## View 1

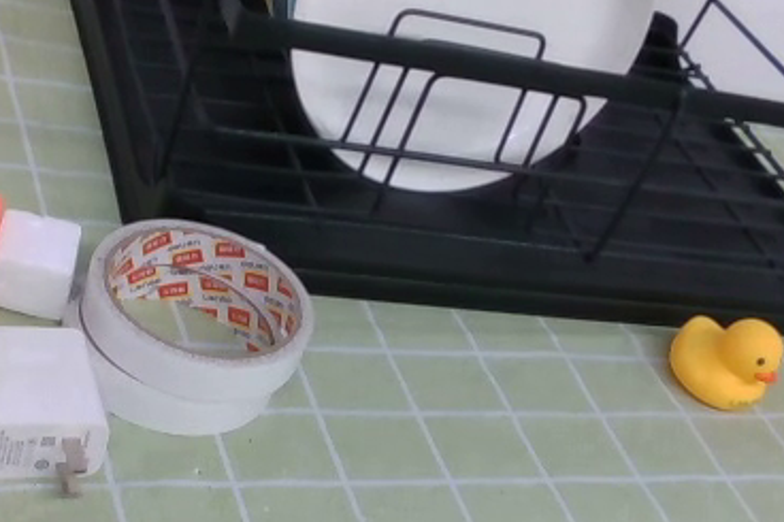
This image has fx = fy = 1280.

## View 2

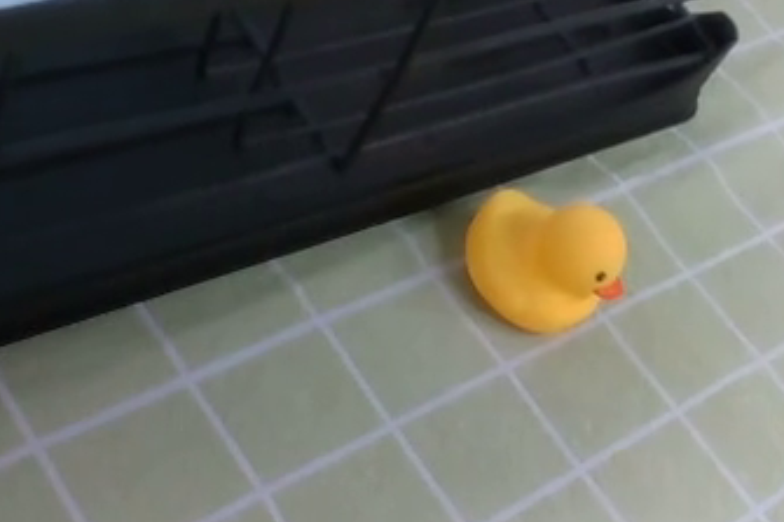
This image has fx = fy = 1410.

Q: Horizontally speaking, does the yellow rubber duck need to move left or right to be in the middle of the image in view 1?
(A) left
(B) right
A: (A)
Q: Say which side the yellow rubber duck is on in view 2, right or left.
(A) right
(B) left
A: (A)
